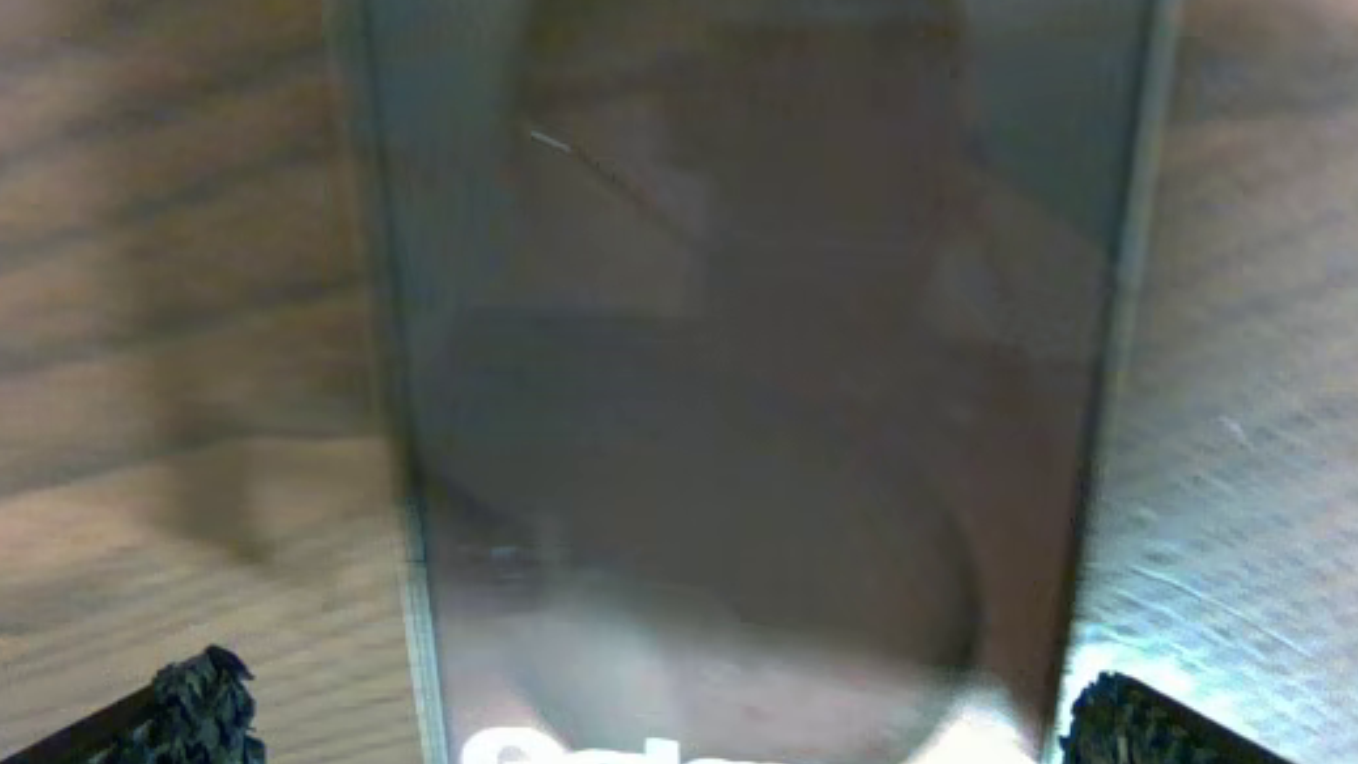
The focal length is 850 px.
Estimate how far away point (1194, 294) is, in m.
0.090
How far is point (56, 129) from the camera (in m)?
0.100
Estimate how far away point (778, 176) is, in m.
0.091
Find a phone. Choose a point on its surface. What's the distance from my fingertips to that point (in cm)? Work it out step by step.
Where the fingertips would meet: pixel (655, 725), depth ≈ 9.5 cm
Phone: pixel (757, 176), depth ≈ 9.2 cm
Forward = object depth − fingertip depth = 9.2 − 9.5 = -0.3 cm
Right of the fingertips ≈ 1.1 cm
Down from the fingertips ≈ -6.0 cm
Straight-line distance = √(forward² + right² + down²) = √((-0.3)² + 1.1² + (-6.0)²) = 6.1 cm
